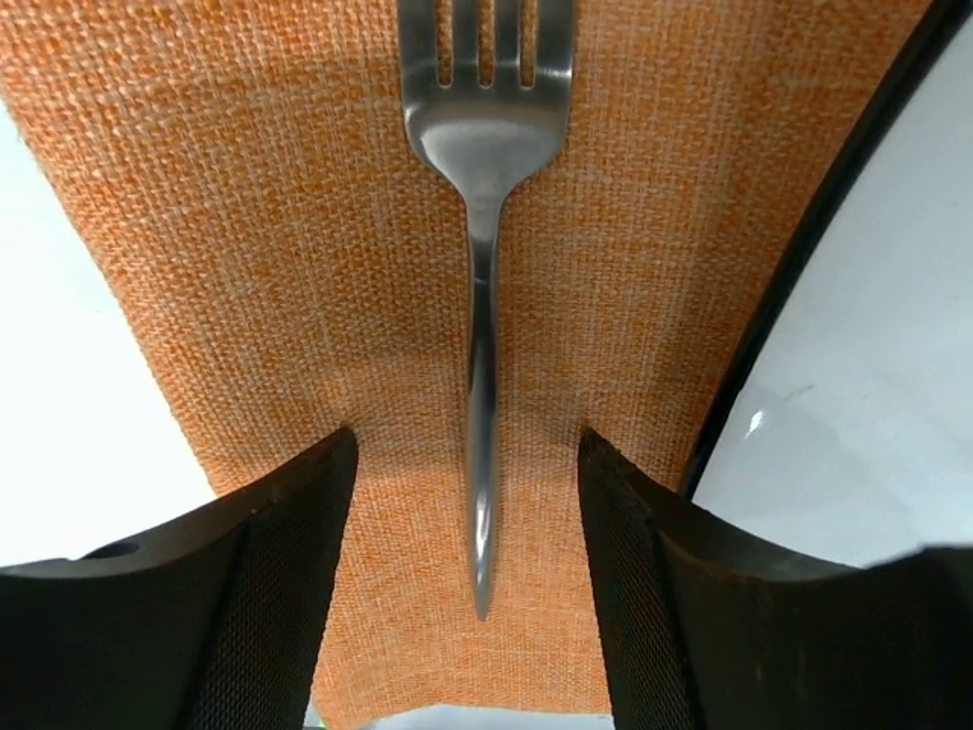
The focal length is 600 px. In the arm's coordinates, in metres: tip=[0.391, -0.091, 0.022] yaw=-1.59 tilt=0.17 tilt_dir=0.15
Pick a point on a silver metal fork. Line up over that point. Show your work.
Silver metal fork: pixel (484, 136)
Spot straight below the gripper: (462, 437)
Error right in the image ≈ 0.006 m
Error up in the image ≈ 0.076 m
Image right, in the arm's axes = (cos(yaw), sin(yaw)) = (cos(-1.59), sin(-1.59)) = (-0.019, -1.000)
Image up, in the arm's axes = (-sin(yaw), cos(yaw)) = (1.000, -0.019)
Move = error right × image right + error up × image up = 0.006 × (-0.019, -1.000) + 0.076 × (1.000, -0.019) = (0.076, -0.007) m
Target = tip + move = (0.391, -0.091) + (0.076, -0.007) = (0.467, -0.098) m
Length of the move = √(0.076² + (-0.007)²) = 0.076 m
Already lined up (within 0.02 m)? 0.076 ≥ 0.02, so no
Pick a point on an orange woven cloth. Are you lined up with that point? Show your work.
Orange woven cloth: pixel (218, 143)
Spot straight below the gripper: (462, 437)
Error right in the image ≈ -0.036 m
Error up in the image ≈ 0.076 m
Image right, in the arm's axes = (cos(yaw), sin(yaw)) = (cos(-1.59), sin(-1.59)) = (-0.019, -1.000)
Image up, in the arm's axes = (-sin(yaw), cos(yaw)) = (1.000, -0.019)
Move = error right × image right + error up × image up = -0.036 × (-0.019, -1.000) + 0.076 × (1.000, -0.019) = (0.077, 0.035) m
Target = tip + move = (0.391, -0.091) + (0.077, 0.035) = (0.468, -0.056) m
Length of the move = √(0.077² + 0.035²) = 0.085 m
Lined up (within 0.02 m)? 0.085 ≥ 0.02, so no
